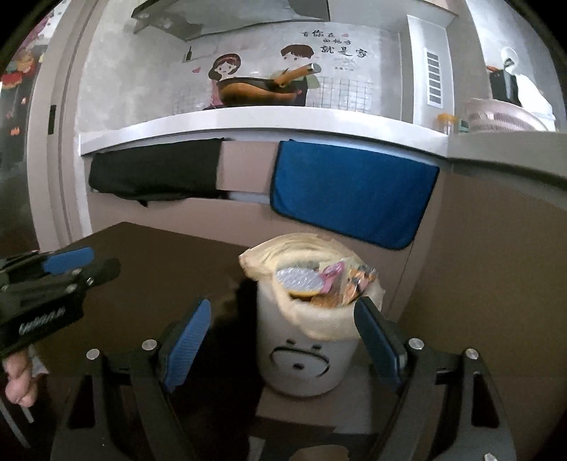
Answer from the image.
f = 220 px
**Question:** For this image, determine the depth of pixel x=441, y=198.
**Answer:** 41.3 centimeters

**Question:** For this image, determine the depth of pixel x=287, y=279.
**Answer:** 39.6 centimeters

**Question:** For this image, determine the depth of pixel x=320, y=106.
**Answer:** 89.5 centimeters

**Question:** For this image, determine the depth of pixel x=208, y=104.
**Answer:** 100.4 centimeters

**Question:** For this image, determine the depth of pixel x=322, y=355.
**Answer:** 34.2 centimeters

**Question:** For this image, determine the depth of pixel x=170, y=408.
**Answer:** 4.5 centimeters

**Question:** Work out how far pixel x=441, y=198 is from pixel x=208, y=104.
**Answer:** 118.5 centimeters

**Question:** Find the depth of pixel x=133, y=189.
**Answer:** 58.7 centimeters

